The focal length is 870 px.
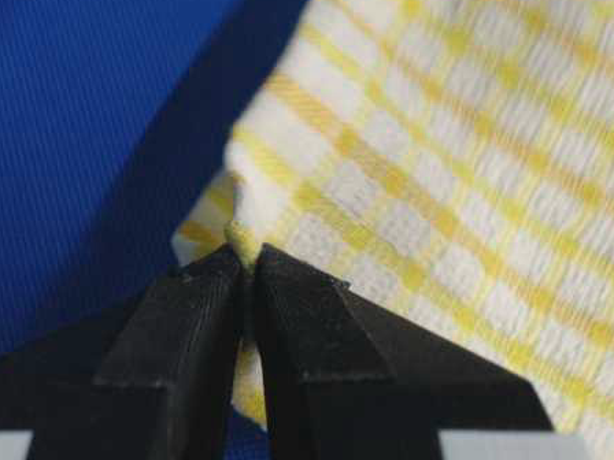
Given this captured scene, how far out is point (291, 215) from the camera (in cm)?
17.6

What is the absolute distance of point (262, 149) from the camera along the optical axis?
174 mm

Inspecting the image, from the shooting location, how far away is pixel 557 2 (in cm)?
19.4

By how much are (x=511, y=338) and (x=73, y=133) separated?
10.4cm

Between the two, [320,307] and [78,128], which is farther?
[78,128]

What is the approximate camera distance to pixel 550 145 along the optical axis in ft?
0.63

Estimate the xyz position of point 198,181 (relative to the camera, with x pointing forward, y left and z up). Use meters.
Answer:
(0.187, 0.023, 0.011)

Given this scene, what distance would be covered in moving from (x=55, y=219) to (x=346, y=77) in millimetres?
69

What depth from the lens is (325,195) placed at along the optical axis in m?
0.18

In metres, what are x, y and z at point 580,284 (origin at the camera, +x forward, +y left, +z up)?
(0.188, -0.057, -0.011)

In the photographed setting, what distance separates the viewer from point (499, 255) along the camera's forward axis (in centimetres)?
18.7

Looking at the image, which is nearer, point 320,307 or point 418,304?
point 320,307

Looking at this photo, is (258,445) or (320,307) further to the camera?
(258,445)

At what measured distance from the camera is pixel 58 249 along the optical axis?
7.13 inches

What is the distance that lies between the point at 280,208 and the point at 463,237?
4.0cm

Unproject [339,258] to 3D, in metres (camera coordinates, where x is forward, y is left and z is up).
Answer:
(0.178, -0.006, -0.006)

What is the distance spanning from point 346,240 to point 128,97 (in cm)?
5.9

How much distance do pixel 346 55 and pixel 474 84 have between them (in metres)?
0.03

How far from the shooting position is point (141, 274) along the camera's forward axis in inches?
7.11

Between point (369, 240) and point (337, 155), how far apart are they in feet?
0.06

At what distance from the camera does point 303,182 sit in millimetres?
178
